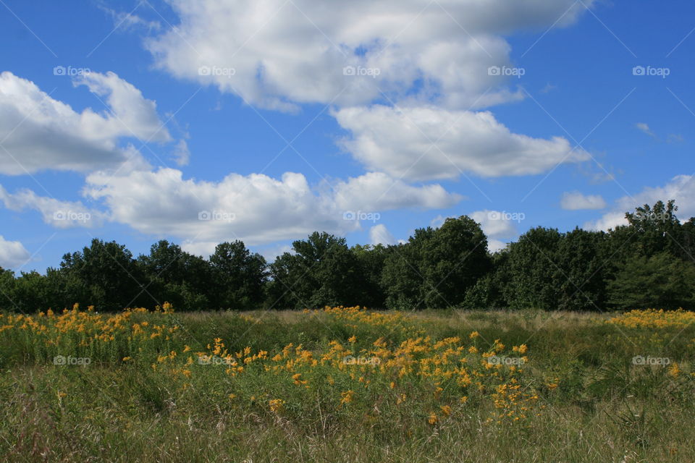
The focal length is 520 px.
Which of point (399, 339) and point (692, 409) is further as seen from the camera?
point (399, 339)

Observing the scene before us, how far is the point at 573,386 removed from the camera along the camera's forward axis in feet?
21.7

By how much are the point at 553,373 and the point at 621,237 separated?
44.5 meters

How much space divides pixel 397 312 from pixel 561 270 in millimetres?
29725

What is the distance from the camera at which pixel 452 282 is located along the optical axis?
46.8 m

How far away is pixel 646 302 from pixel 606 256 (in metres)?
5.60

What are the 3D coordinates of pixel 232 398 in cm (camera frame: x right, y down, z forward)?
(-112, 162, 505)

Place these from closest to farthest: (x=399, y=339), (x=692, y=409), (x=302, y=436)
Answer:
(x=302, y=436)
(x=692, y=409)
(x=399, y=339)

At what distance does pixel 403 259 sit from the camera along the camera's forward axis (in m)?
50.8

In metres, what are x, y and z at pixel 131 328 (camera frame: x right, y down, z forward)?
(-4.04, 1.82, 9.73)

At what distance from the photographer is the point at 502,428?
13.4ft

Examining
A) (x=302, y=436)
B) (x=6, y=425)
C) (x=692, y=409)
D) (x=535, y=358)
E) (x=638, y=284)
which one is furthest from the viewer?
(x=638, y=284)

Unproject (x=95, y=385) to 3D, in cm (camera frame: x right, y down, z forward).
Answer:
(-257, 157, 529)

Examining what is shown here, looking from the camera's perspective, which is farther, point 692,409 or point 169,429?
point 692,409

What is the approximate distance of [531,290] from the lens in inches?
1711

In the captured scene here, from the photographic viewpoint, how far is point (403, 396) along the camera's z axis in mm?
4672

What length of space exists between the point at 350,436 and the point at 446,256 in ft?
147

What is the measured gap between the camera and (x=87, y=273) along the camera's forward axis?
36531 millimetres

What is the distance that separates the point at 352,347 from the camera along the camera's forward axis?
906 centimetres

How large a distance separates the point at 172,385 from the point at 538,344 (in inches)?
285

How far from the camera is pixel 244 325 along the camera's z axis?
1123 centimetres

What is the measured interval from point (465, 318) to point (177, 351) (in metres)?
8.96

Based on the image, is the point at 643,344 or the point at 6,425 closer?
the point at 6,425
